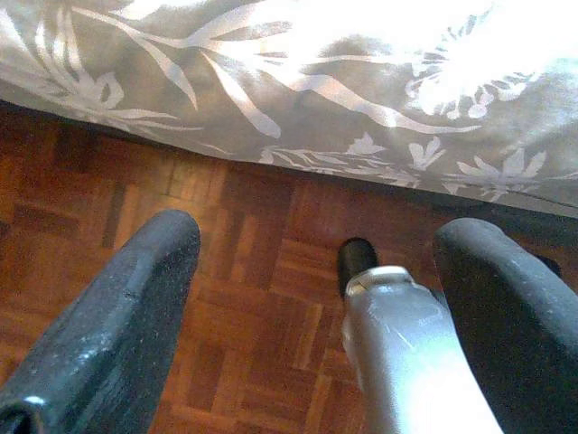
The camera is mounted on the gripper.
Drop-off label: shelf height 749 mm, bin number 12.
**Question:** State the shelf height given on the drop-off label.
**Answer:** The shelf height on the label is 749 mm.

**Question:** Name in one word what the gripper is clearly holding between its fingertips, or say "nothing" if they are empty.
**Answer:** Nothing

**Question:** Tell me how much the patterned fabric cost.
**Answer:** I can't tell the fabric's price from this photo.

**Question:** depth from camera for the spot at (166, 206)
No need to be exact.
**Answer:** 0.69m

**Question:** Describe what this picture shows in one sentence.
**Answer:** Two dark gripper fingers and a shiny silver object with a black tip are seen above a reddish-brown parquet floor, beside a pale fabric with a white leaf and flower pattern.

**Question:** is the camera less than 1.7m away from the spot at (312, 388)
Answer yes or no.
**Answer:** yes

**Question:** What distance separates the spot at (512, 388) from the camera? No need to be exact.
**Answer:** 0.07m

**Question:** Camera distance of the parquet floor at (253, 298)? No need to be exact.
**Answer:** 0.69m

